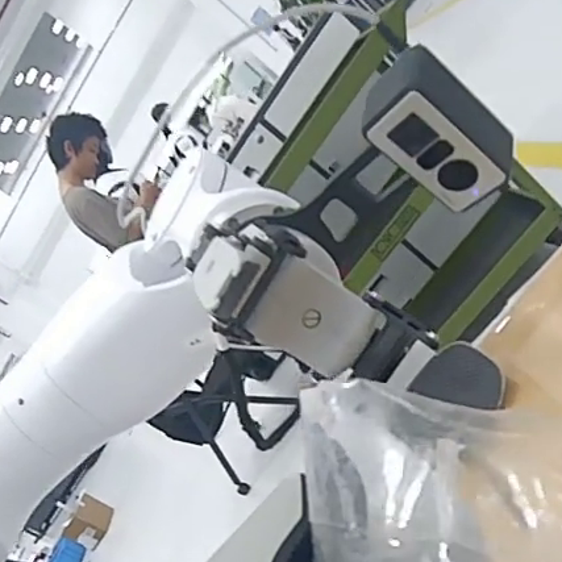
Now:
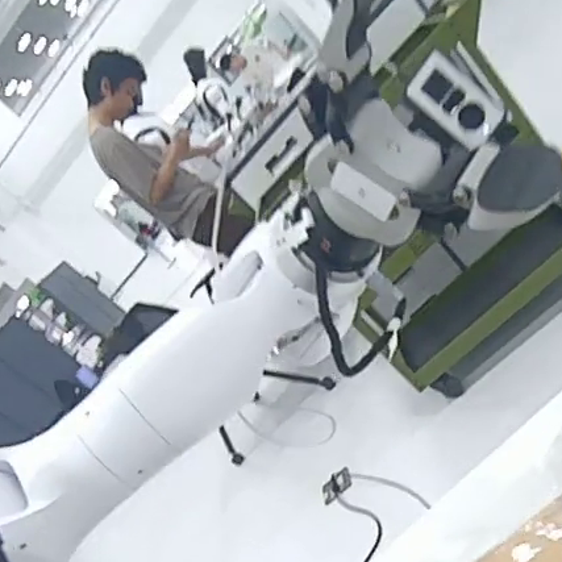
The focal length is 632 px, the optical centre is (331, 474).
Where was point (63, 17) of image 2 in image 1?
[40, 95]
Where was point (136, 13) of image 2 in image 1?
[108, 82]
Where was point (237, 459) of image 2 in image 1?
[243, 489]
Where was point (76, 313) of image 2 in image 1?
hidden
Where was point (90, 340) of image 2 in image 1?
hidden
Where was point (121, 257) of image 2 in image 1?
hidden
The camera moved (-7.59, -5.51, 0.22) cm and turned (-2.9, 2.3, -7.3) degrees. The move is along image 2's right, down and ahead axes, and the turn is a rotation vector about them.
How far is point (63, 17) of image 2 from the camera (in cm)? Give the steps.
Same point in image 1: (40, 95)
Lens distortion: too large to triangulate
Depth by eye ≈ 524.2 cm
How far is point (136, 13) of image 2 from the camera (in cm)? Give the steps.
Same point in image 1: (108, 82)
Lens distortion: too large to triangulate
Depth by eye ≈ 526.3 cm
